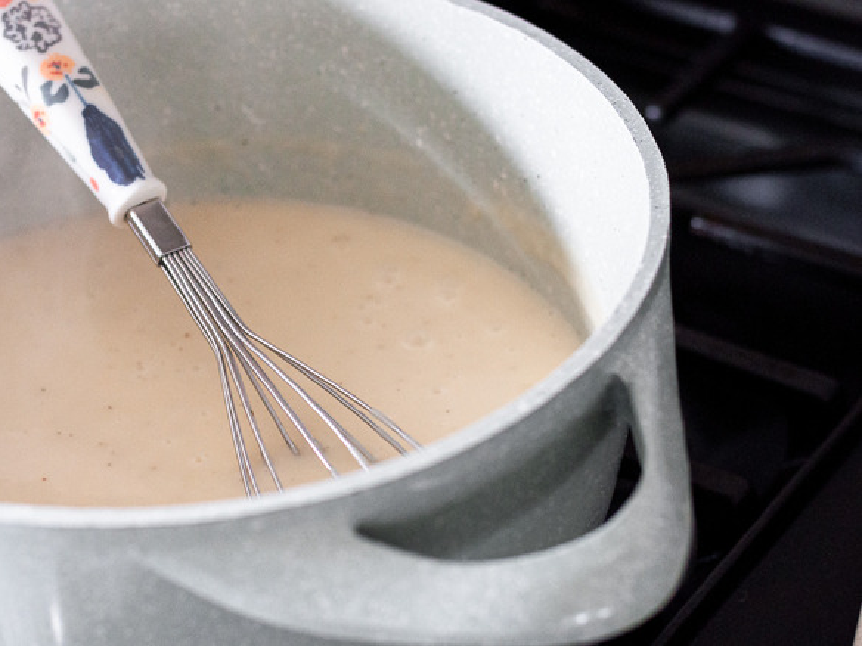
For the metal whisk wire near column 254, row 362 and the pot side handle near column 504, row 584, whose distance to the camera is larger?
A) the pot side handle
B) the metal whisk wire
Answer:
B) the metal whisk wire
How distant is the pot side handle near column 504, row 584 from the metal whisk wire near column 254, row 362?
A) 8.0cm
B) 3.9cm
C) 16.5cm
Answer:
C) 16.5cm
